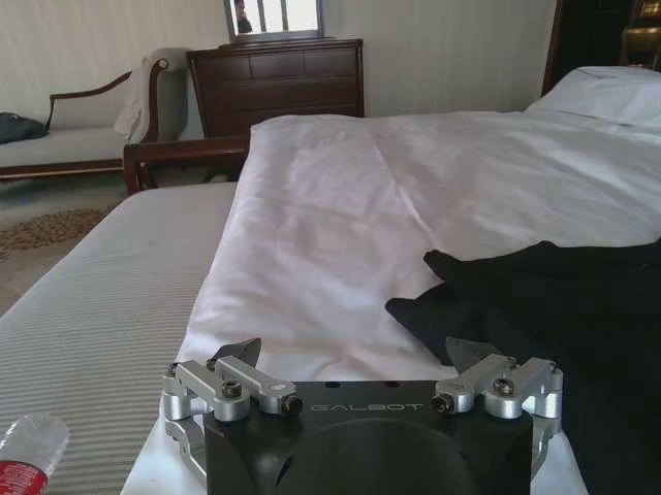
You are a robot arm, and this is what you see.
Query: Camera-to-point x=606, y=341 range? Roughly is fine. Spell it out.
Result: Thirty-eight centimetres
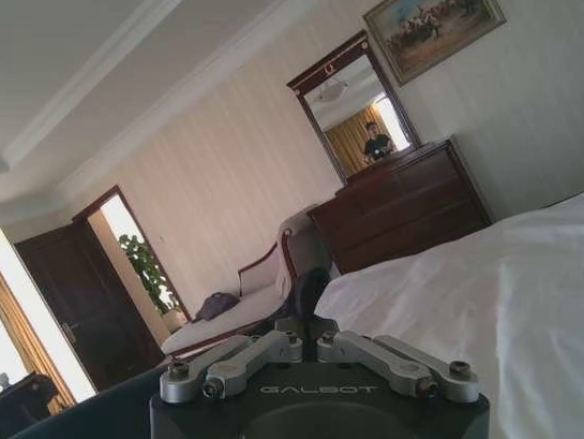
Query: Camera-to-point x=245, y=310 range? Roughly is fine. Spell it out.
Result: Three hundred fifty-three centimetres
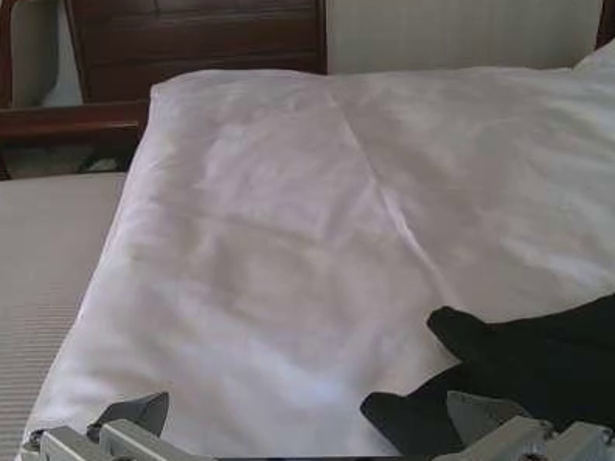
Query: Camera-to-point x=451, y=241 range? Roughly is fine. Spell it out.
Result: Fifty-eight centimetres
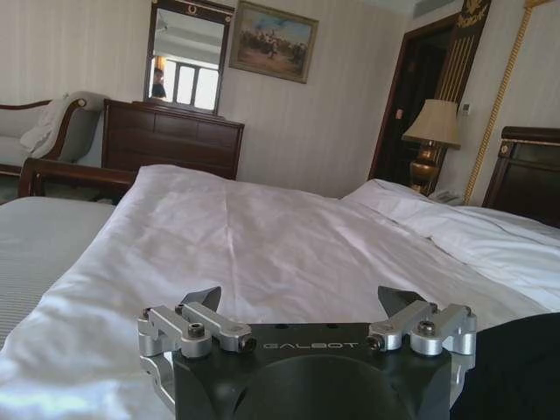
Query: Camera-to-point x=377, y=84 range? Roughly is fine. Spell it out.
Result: Three hundred seventy-four centimetres
